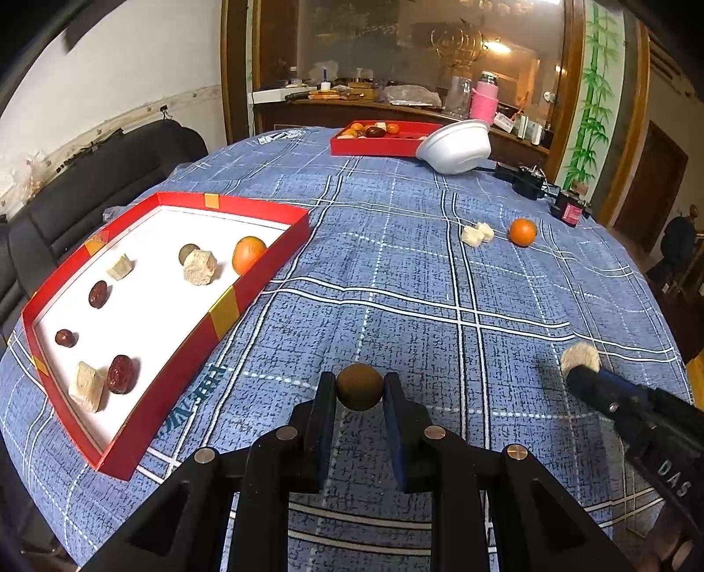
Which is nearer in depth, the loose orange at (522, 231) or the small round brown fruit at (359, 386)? the small round brown fruit
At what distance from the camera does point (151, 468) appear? about 103 mm
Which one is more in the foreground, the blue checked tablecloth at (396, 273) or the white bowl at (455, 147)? the blue checked tablecloth
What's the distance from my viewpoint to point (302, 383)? about 151 mm
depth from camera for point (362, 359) about 165 mm
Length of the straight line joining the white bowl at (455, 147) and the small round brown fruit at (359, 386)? about 405 mm
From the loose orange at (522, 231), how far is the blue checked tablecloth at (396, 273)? about 178 mm
